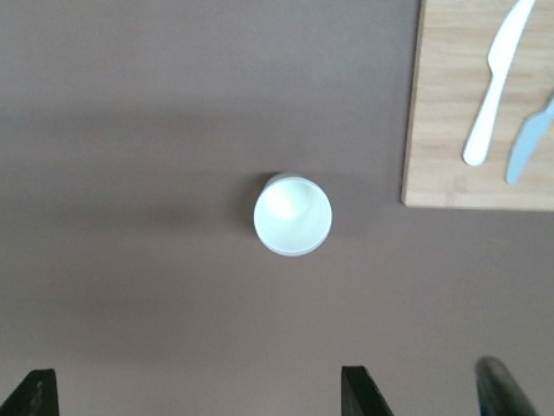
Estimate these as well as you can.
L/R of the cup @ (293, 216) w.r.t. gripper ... Right
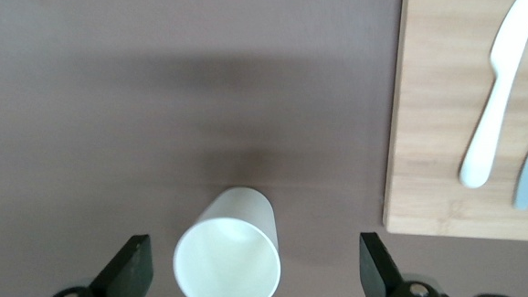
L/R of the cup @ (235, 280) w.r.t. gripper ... Left
